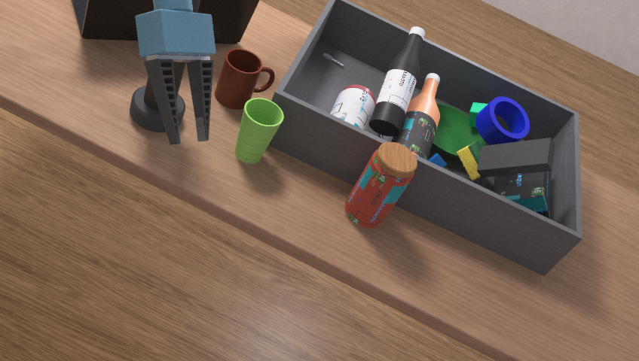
measured depth of the sponge seen at [470, 159]: 1.28 meters.
depth of the box seen at [516, 158]: 1.22 meters.
measured depth of the mug seen at [240, 82]: 1.22 meters.
